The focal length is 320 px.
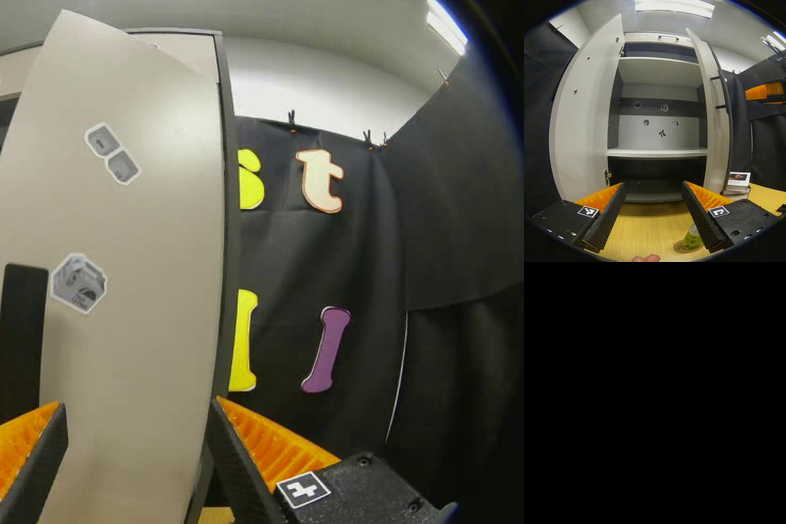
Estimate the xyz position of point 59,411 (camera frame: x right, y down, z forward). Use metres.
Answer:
(-0.085, 0.078, 0.108)

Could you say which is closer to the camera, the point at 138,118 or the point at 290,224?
the point at 138,118

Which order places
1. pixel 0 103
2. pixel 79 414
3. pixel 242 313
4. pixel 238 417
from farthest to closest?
pixel 242 313 → pixel 0 103 → pixel 79 414 → pixel 238 417

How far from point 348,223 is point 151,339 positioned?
0.805 metres

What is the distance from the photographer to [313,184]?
92.3cm

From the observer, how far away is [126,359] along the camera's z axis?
245mm

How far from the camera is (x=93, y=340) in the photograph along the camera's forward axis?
0.230m

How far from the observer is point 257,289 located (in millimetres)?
817

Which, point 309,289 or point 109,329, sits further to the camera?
point 309,289

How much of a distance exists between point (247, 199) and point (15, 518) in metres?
0.857

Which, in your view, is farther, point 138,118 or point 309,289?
point 309,289

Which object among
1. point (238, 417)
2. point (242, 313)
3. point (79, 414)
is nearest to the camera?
point (238, 417)

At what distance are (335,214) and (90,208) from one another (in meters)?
0.787

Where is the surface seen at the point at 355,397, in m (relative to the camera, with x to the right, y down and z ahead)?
(0.334, 0.431, 0.865)

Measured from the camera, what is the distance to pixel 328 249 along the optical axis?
0.900 metres

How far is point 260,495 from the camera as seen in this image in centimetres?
7.3

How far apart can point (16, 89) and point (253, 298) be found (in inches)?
28.87

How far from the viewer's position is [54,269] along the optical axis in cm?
21.9

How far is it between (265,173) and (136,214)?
0.672m

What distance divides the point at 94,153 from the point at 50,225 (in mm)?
91

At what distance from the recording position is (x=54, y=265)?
220 millimetres

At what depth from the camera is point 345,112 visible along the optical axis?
1.039m

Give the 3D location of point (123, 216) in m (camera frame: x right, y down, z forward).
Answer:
(-0.119, -0.047, 0.262)
